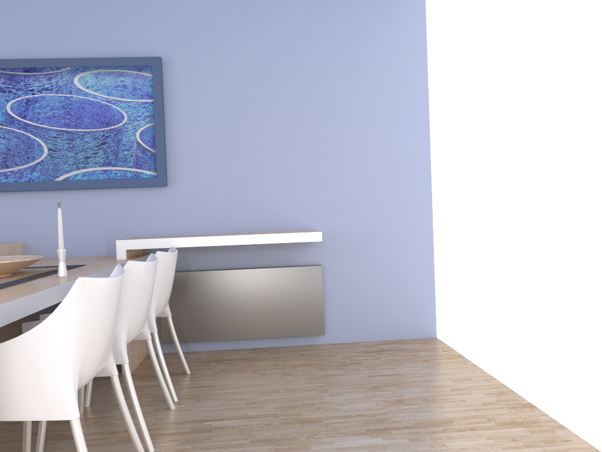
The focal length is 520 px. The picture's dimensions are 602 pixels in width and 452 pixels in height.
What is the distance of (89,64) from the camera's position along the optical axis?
11.8 feet

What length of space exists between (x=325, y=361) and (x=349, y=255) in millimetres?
828

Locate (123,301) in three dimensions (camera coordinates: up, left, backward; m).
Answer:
(-0.31, 0.74, -2.18)

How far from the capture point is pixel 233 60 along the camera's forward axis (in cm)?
375

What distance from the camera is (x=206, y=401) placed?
2.72 m

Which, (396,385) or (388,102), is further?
(388,102)

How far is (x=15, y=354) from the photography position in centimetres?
156

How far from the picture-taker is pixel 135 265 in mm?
2204

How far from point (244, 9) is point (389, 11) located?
1.06m

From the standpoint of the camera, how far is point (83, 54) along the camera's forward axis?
3670 mm

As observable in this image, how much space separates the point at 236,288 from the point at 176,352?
65cm

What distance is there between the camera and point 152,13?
3699 mm

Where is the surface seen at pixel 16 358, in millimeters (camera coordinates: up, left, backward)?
(-395, 850, -1560)

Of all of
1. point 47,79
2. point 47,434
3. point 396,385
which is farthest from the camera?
point 47,79

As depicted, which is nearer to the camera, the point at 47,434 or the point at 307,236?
the point at 47,434

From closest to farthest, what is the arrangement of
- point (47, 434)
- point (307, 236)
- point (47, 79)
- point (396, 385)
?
point (47, 434) → point (396, 385) → point (307, 236) → point (47, 79)

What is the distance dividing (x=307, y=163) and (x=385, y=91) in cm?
79

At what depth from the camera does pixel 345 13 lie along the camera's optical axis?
3.80 m

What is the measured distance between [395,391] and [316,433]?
66cm

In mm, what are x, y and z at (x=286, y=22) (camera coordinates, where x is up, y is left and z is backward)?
(1469, 104, -3770)

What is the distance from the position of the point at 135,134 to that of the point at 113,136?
0.15 metres

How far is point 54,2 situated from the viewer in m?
3.65

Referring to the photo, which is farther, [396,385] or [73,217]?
[73,217]
